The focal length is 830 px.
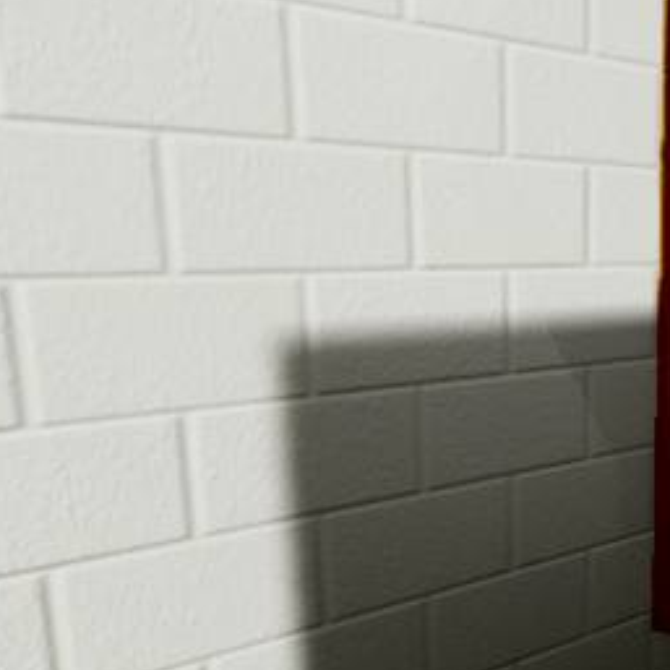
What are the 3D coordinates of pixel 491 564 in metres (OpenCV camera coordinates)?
(0.26, 0.39, 1.38)

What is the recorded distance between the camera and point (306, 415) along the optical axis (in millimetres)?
1169

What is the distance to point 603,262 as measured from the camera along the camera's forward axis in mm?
1572

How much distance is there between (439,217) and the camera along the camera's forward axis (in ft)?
4.38

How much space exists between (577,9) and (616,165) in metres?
0.25

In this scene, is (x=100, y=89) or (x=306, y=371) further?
(x=306, y=371)

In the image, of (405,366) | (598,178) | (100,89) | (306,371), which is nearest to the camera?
(100,89)

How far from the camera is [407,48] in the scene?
1.31m

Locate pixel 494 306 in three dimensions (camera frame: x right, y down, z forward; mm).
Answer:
(246, -28, 1402)

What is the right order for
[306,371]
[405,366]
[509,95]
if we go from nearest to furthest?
[306,371] < [405,366] < [509,95]

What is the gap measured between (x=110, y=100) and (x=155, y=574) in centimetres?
57

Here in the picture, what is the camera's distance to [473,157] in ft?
4.54

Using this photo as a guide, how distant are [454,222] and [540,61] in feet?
1.03

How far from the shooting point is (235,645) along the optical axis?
3.53 ft

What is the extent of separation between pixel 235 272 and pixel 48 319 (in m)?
0.26

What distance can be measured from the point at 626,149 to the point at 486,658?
3.01 feet

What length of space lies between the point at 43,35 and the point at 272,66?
11.8 inches

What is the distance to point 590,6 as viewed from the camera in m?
1.56

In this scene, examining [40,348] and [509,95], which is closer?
[40,348]

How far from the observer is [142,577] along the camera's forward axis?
3.28ft

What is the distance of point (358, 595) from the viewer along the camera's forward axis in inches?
47.6

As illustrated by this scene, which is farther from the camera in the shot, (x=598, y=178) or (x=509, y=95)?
(x=598, y=178)

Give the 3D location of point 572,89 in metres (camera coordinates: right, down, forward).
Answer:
(0.38, -0.37, 1.53)
